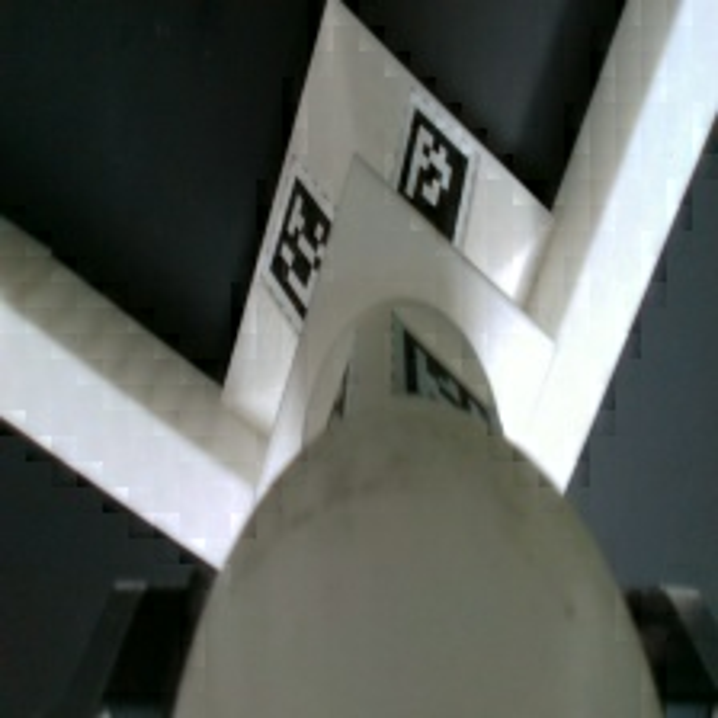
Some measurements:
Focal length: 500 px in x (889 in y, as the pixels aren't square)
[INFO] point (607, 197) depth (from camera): 0.157 meters
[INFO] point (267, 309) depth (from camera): 0.179 meters
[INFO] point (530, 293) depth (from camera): 0.180 meters
